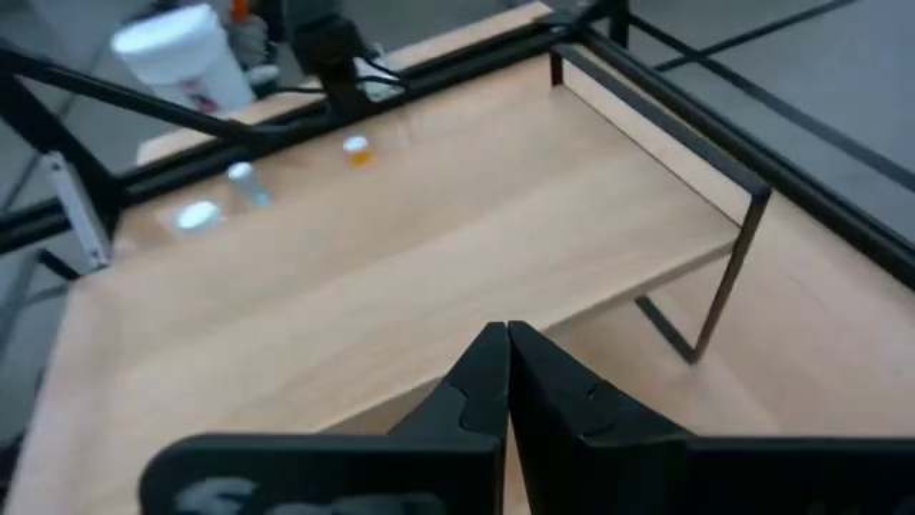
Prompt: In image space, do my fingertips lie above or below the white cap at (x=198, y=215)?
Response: below

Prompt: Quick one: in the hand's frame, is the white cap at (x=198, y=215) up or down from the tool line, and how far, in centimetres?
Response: 6.6 centimetres down

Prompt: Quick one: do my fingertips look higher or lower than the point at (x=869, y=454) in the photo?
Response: higher

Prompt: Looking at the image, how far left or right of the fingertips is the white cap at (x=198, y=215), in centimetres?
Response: 27.3 centimetres left

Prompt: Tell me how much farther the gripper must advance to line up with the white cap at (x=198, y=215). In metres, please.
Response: 0.352 metres

